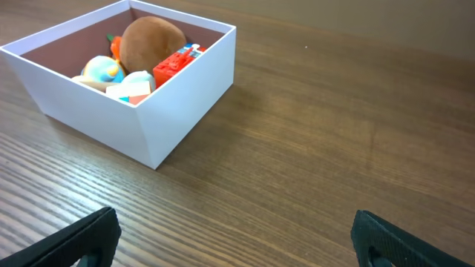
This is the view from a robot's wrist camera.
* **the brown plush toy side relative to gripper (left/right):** left
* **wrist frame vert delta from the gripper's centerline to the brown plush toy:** up: 52 millimetres
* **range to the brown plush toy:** 315 millimetres
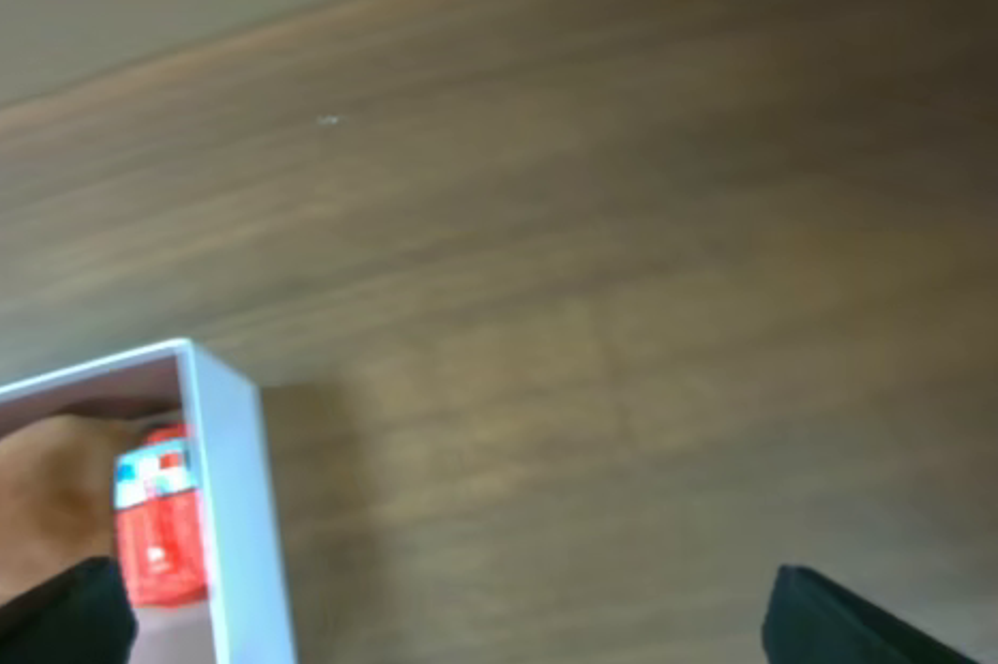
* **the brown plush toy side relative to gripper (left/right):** left
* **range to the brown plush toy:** 341 millimetres
